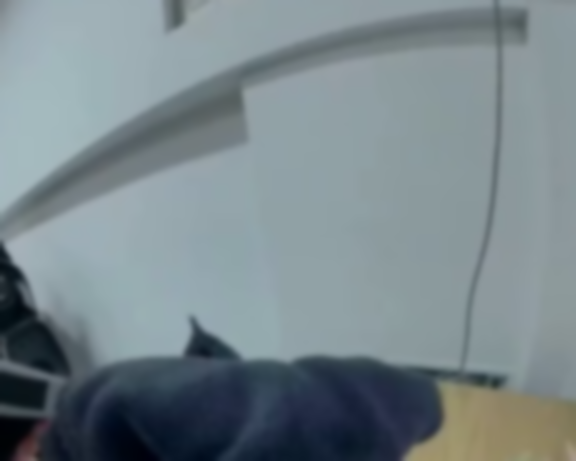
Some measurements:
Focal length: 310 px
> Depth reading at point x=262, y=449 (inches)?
2.5 inches
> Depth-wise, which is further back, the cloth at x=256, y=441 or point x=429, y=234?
point x=429, y=234
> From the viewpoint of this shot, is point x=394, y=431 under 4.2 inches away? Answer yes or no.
yes
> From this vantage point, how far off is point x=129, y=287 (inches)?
52.0 inches
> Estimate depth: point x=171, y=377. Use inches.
3.2 inches
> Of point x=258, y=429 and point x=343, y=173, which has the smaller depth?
point x=258, y=429
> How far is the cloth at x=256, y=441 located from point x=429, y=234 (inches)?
26.8 inches
